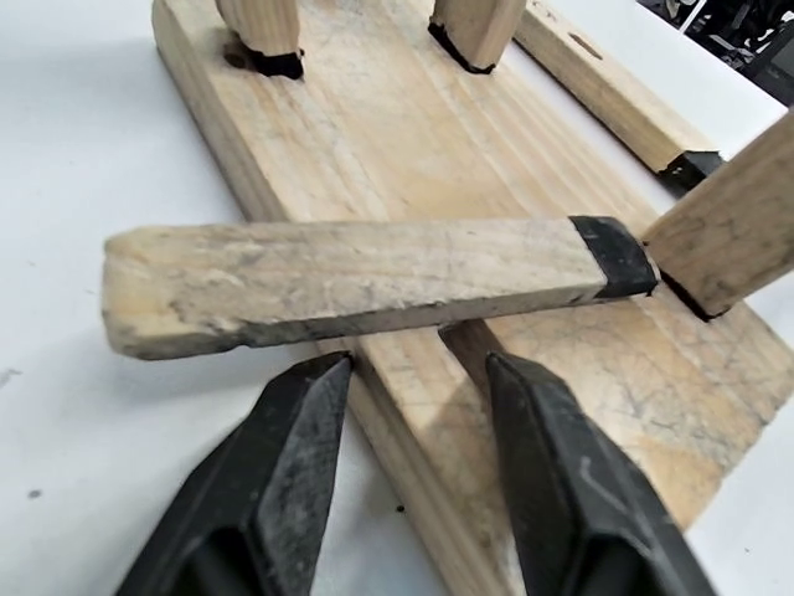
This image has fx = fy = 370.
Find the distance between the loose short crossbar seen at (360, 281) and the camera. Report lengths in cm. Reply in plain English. From where the picture was taken, the loose short crossbar seen at (360, 281) is about 9.3 centimetres away.
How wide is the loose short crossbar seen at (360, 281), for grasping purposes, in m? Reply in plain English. The loose short crossbar seen at (360, 281) measures 0.029 metres across.
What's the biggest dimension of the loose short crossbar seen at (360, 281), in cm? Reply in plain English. Tip to tip, the loose short crossbar seen at (360, 281) measures about 15.0 centimetres.
